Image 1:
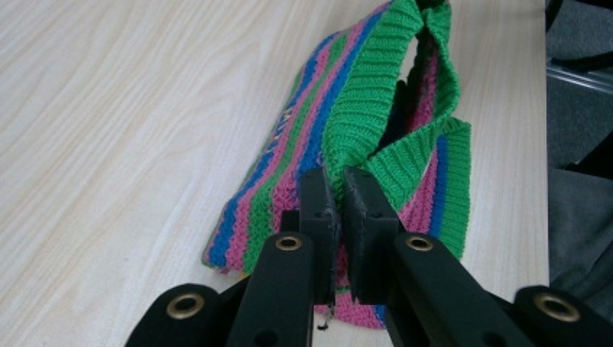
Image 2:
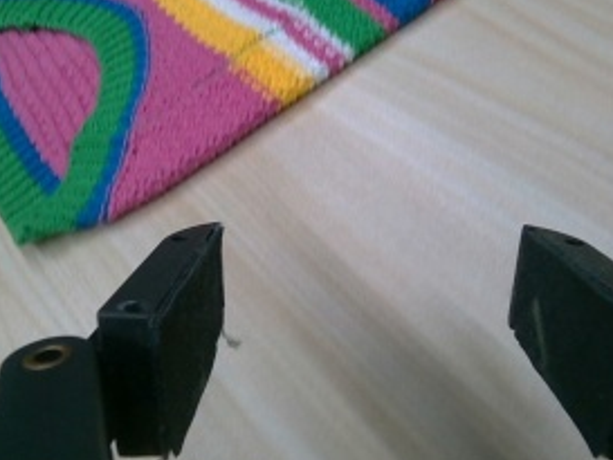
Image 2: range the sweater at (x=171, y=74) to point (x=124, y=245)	65 mm
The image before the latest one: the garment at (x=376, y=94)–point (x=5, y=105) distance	266 mm
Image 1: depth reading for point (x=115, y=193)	198 mm
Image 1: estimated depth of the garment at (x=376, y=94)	106 mm
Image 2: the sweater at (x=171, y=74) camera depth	179 mm
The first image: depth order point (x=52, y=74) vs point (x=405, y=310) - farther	point (x=52, y=74)
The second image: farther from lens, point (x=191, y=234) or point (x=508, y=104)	point (x=508, y=104)
